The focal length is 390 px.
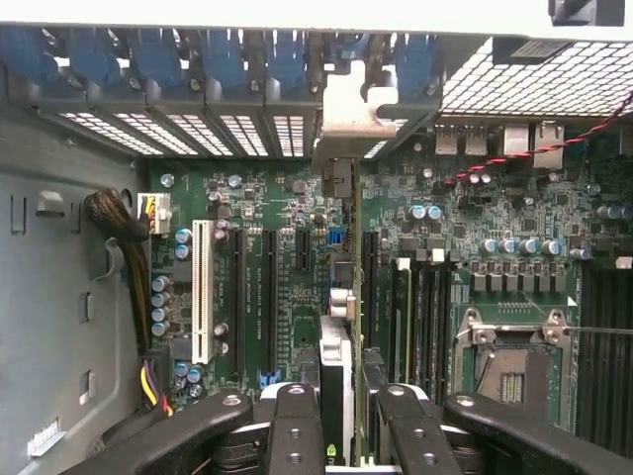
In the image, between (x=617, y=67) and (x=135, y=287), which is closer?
(x=617, y=67)

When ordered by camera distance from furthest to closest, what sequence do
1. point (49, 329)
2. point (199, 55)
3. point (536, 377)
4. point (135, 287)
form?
point (536, 377) > point (135, 287) > point (49, 329) > point (199, 55)

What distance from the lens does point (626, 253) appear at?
244mm

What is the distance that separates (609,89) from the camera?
17.1cm

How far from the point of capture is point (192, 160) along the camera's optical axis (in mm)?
240

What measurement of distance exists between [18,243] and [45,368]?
5.3 centimetres

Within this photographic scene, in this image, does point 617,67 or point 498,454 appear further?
point 617,67

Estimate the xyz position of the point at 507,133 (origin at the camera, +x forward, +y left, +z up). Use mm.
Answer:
(218, -108, 62)

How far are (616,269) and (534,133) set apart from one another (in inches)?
4.33

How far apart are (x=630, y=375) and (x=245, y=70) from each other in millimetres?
296

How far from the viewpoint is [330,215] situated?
0.244m

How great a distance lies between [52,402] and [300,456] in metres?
0.139

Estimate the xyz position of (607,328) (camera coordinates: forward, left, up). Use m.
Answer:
(0.249, -0.189, -0.055)

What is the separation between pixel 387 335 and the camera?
24.6cm

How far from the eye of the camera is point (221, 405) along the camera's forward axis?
0.097 metres

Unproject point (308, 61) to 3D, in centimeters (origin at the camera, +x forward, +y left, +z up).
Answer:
(13.2, 0.3, 6.2)

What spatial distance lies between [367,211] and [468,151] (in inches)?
2.71

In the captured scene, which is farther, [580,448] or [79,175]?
[79,175]

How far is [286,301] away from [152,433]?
161mm

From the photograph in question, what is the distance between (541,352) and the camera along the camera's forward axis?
248mm

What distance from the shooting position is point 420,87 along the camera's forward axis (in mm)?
133

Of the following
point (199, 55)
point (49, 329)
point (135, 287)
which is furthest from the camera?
point (135, 287)

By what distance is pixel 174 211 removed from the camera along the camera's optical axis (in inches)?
9.49
